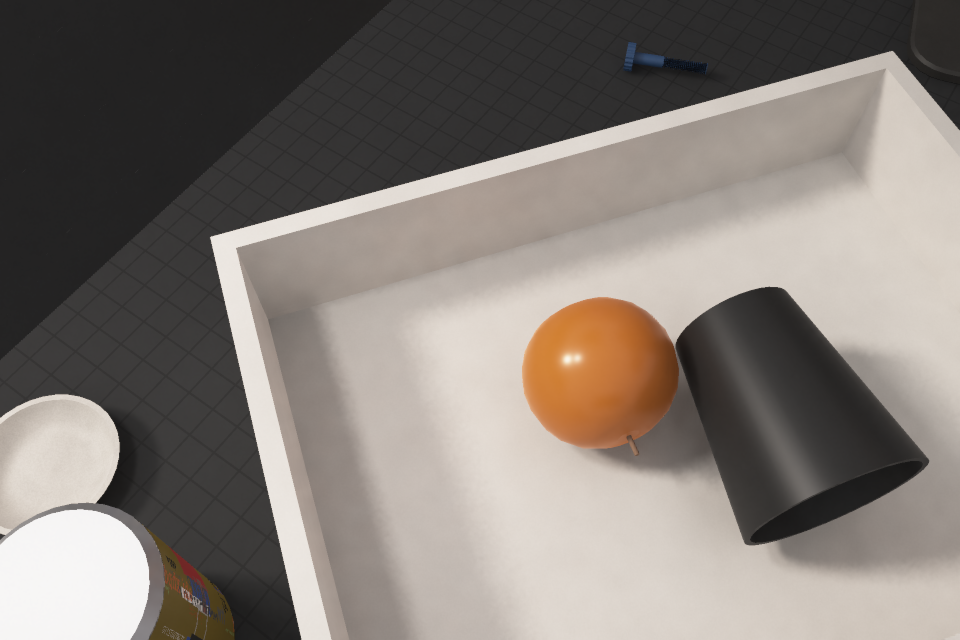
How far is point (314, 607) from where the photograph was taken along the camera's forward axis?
1.121ft

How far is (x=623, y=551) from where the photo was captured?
42.3 centimetres

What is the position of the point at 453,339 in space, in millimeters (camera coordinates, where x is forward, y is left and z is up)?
(485, 15, -11)

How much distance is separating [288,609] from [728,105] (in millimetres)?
354

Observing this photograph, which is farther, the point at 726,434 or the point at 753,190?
the point at 753,190

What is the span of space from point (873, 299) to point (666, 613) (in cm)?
22.4

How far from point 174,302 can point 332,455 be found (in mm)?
141

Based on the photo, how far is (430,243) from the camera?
483 mm

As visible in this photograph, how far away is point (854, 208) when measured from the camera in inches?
20.81

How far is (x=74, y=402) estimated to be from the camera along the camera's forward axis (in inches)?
17.91

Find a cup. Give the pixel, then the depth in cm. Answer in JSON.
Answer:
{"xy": [788, 418], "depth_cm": 37.1}

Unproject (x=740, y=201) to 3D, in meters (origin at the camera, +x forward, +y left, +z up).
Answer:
(0.532, -0.163, 0.074)

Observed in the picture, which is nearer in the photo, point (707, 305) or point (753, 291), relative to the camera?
point (753, 291)

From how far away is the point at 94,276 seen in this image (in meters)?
0.512

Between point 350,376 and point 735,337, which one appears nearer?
point 735,337

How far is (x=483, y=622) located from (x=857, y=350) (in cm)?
25.6

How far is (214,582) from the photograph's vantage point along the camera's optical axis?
42.1cm

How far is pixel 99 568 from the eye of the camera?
1.035 ft
